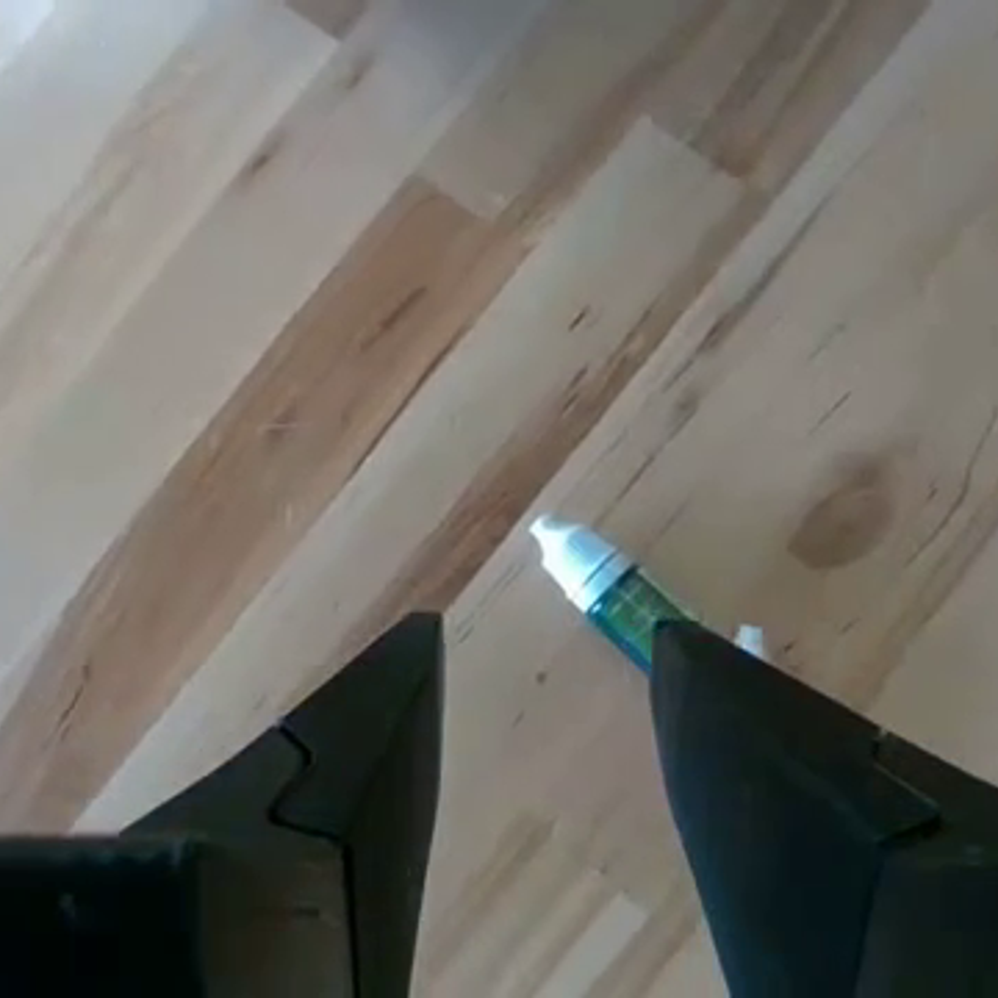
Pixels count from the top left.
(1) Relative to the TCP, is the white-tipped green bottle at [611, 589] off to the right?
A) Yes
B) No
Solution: A
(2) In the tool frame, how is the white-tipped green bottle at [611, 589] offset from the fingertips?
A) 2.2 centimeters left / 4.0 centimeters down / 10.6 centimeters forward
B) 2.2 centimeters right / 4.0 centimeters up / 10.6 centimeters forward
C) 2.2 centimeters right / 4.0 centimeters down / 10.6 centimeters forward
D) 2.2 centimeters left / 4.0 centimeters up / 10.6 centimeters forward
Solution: C
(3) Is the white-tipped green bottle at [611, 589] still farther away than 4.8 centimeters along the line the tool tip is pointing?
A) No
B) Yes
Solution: B
